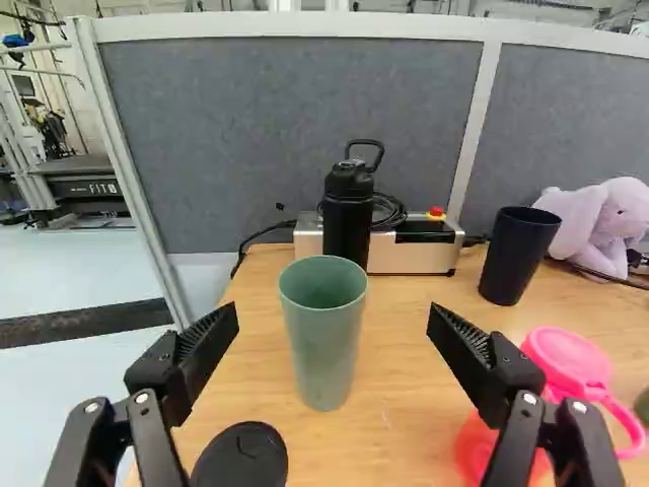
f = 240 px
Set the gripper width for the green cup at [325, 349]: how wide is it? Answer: It measures about 7.1 cm.
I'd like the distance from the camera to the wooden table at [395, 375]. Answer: About 32.5 cm.
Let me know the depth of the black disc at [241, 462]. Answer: It's 24.0 cm away.
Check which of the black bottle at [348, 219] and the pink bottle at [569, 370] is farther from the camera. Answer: Looks like the black bottle.
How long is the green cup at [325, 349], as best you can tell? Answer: About 17.6 cm.
